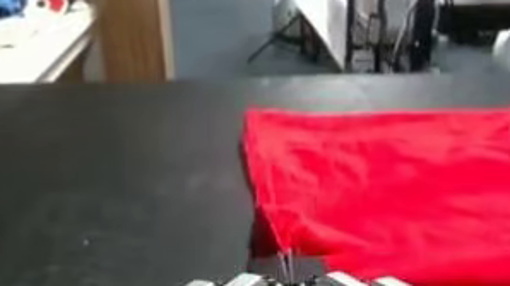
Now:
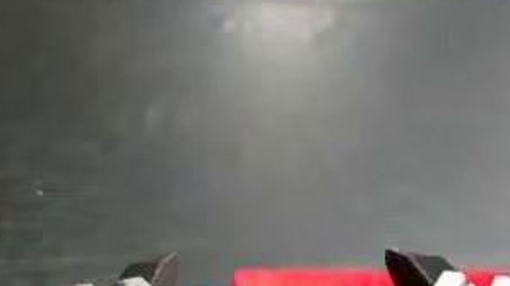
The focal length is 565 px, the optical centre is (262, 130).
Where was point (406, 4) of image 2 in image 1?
[439, 86]
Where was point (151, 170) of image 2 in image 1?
[190, 223]
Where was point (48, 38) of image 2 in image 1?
[104, 130]
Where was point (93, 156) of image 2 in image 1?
[137, 214]
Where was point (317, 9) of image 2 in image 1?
[352, 95]
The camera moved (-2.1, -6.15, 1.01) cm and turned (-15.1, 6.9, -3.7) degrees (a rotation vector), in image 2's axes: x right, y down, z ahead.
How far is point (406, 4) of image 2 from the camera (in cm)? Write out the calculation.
Same point in image 1: (439, 86)
Lens distortion: small
With the camera's turn undone = (439, 86) rotated by (15.1, -6.9, 3.7) degrees = (381, -57)
Disparity in y = -57 − 4 = -61 px
Pixels from centre = -57 − 130 = -187 px
Depth = (focal length × move down − pixels from centre × move ahead) ÷ disparity = (565 × (-6.15) − (-187) × 1.01) ÷ (-61) = (-3474.75 − (-188.87)) ÷ (-61) = -3285.88 ÷ (-61) = 53.9 cm
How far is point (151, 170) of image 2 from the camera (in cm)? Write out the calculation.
Same point in image 1: (190, 223)
Lens distortion: small
With the camera's turn undone = (190, 223) rotated by (15.1, -6.9, 3.7) degrees = (119, 66)
Disparity in y = 66 − 170 = -104 px
Pixels from centre = 66 − 130 = -64 px
Depth = (focal length × move down − pixels from centre × move ahead) ÷ disparity = (565 × (-6.15) − (-64) × 1.01) ÷ (-104) = (-3474.75 − (-64.64)) ÷ (-104) = -3410.11 ÷ (-104) = 32.8 cm
